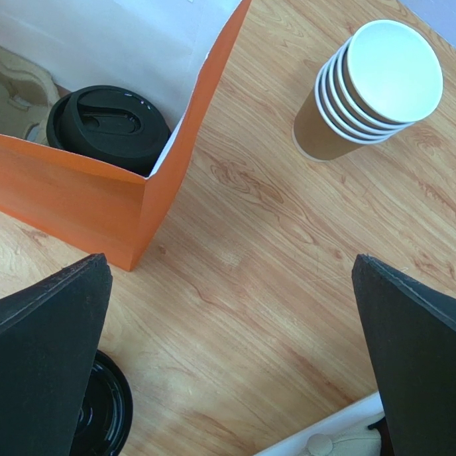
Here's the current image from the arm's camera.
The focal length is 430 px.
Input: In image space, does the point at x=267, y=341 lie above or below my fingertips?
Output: Below.
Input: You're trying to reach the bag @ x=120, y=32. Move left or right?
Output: Left.
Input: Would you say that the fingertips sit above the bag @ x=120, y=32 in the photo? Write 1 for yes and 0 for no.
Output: 0.
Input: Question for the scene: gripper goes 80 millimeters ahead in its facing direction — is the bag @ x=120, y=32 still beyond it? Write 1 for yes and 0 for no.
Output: 1
